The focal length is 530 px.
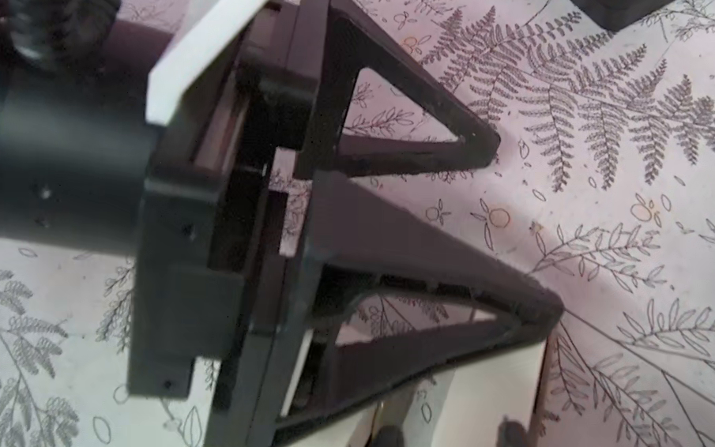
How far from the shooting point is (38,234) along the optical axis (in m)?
0.138

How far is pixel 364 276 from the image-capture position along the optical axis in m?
0.110

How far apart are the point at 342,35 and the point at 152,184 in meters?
0.093

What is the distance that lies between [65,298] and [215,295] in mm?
154

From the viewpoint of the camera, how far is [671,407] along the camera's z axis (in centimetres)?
16.3

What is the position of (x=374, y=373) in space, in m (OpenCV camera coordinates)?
(0.006, 0.035, 0.140)

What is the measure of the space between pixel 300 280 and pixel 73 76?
0.068m

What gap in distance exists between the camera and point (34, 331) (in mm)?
240

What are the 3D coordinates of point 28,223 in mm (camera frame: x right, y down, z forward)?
(-71, -1, 134)

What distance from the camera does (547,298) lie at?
135 millimetres

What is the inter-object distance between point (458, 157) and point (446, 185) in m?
0.025

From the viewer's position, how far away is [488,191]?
21.7 cm

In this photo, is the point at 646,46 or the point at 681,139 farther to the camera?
the point at 646,46

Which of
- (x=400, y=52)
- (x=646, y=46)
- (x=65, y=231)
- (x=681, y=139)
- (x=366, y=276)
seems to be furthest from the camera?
(x=646, y=46)

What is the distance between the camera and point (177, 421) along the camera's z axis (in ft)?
0.678

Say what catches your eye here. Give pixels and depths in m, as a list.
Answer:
- white stapler (481, 389): 0.144 m

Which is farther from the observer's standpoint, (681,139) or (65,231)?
(681,139)

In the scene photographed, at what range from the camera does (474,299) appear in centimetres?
12.7
